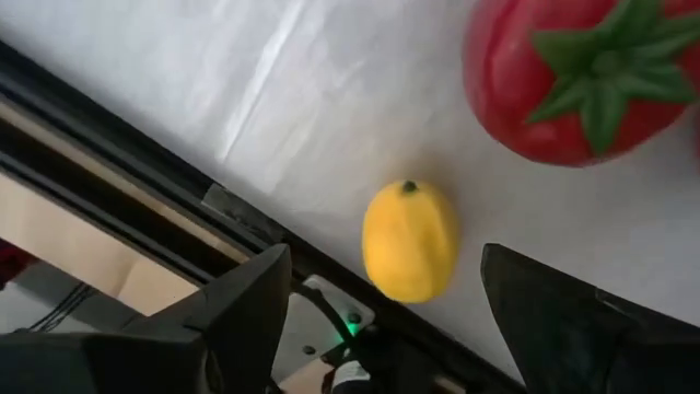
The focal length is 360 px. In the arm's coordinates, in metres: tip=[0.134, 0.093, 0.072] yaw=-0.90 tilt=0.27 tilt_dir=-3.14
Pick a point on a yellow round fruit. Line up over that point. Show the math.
Yellow round fruit: at (411, 226)
Going straight down, the gripper lands at: (402, 148)
Error right in the image ≈ 0.007 m
Error up in the image ≈ -0.021 m
Image right, in the arm's axes = (cos(yaw), sin(yaw)) = (cos(-0.90), sin(-0.90)) = (0.622, -0.783)
Image up, in the arm's axes = (-sin(yaw), cos(yaw)) = (0.783, 0.622)
Move = error right × image right + error up × image up = 0.007 × (0.622, -0.783) + (-0.021) × (0.783, 0.622) = (-0.012, -0.019) m
Target = tip + move = (0.134, 0.093) + (-0.012, -0.019) = (0.122, 0.074) m
Length of the move = √((-0.012)² + (-0.019)²) = 0.022 m
Lined up before moving (within 0.02 m)? 0.022 ≥ 0.02, so no
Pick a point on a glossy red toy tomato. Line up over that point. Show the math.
Glossy red toy tomato: at (582, 66)
Going straight down, the gripper lands at: (402, 148)
Error right in the image ≈ 0.048 m
Error up in the image ≈ 0.055 m
Image right, in the arm's axes = (cos(yaw), sin(yaw)) = (cos(-0.90), sin(-0.90)) = (0.622, -0.783)
Image up, in the arm's axes = (-sin(yaw), cos(yaw)) = (0.783, 0.622)
Move = error right × image right + error up × image up = 0.048 × (0.622, -0.783) + 0.055 × (0.783, 0.622) = (0.073, -0.003) m
Target = tip + move = (0.134, 0.093) + (0.073, -0.003) = (0.207, 0.090) m
Length of the move = √(0.073² + (-0.003)²) = 0.073 m
Lined up before moving (within 0.02 m)? 0.073 ≥ 0.02, so no
